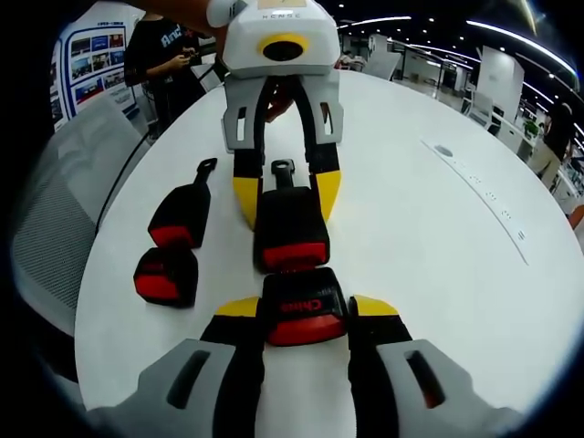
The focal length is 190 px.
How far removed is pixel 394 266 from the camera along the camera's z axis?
0.140 m

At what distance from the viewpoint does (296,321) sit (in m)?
0.095

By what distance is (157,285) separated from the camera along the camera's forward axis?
0.104 metres

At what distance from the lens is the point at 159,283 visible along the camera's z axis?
4.12 inches

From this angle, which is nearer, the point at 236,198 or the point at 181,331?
the point at 181,331

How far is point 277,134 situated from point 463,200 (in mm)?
313

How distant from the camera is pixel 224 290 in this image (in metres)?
0.132

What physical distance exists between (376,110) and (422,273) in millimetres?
436

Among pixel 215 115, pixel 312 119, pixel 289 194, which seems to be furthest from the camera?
pixel 215 115

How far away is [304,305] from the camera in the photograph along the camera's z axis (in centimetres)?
10.1

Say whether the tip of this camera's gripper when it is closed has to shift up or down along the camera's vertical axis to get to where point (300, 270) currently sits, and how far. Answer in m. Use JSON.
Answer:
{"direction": "up", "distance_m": 0.025}

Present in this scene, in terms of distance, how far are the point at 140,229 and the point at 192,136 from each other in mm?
266

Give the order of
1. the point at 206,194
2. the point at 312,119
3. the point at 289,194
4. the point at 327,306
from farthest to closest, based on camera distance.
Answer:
the point at 206,194
the point at 289,194
the point at 312,119
the point at 327,306

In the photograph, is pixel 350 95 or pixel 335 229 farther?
pixel 350 95

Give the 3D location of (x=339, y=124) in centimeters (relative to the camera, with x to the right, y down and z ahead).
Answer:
(3.5, -7.4, 14.3)

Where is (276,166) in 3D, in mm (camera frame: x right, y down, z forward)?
(-25, -60, 230)

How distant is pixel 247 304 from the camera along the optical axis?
95mm

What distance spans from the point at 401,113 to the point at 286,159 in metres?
0.395

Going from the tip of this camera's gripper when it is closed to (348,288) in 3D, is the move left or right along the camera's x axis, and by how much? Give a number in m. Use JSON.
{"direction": "right", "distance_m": 0.033}

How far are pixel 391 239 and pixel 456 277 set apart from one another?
0.255 feet

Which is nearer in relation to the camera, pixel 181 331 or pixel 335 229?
pixel 181 331

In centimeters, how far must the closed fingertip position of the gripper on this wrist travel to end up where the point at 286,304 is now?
2.8

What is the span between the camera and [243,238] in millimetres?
166

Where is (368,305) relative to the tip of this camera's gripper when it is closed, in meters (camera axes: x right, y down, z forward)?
(0.034, -0.013, -0.034)

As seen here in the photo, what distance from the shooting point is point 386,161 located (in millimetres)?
248

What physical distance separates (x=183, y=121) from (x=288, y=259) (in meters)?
0.581

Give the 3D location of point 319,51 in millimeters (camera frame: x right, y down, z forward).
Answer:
(14, -106, 91)
